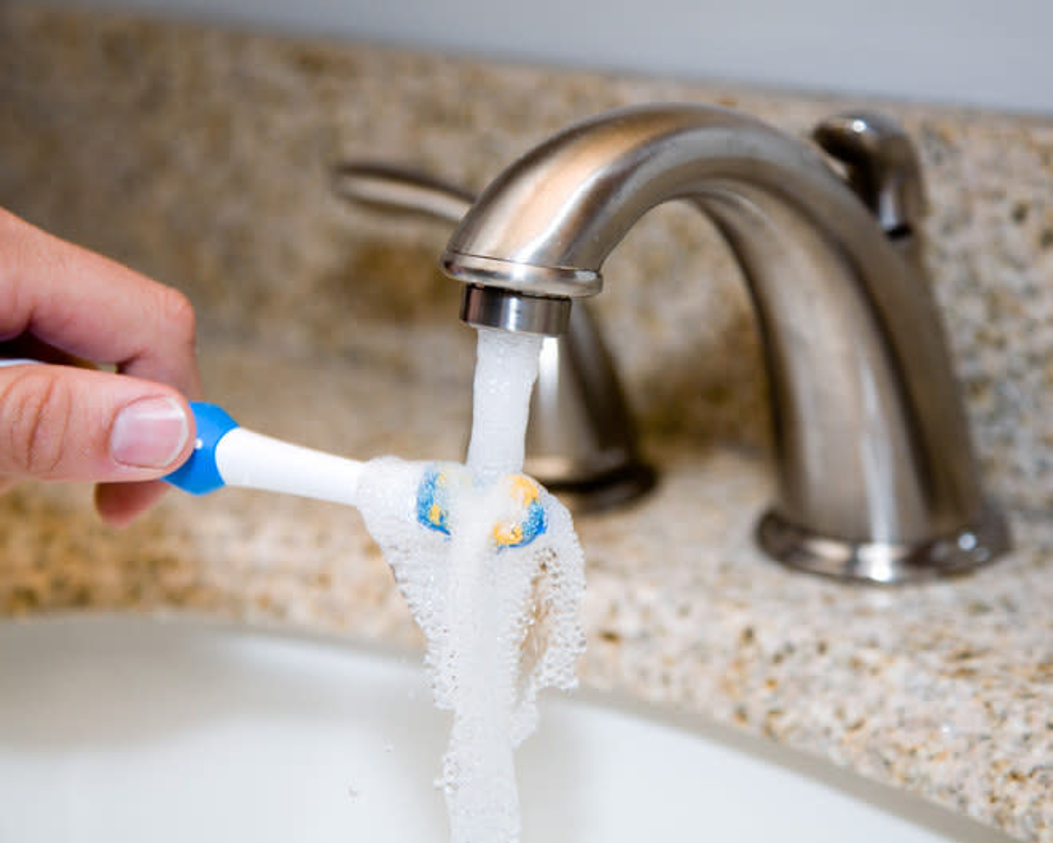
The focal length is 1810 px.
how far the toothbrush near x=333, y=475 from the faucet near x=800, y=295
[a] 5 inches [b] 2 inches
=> a
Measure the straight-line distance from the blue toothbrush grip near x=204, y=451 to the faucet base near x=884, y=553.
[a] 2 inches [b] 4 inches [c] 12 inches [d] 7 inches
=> d
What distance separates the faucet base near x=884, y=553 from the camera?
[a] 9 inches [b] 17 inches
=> b
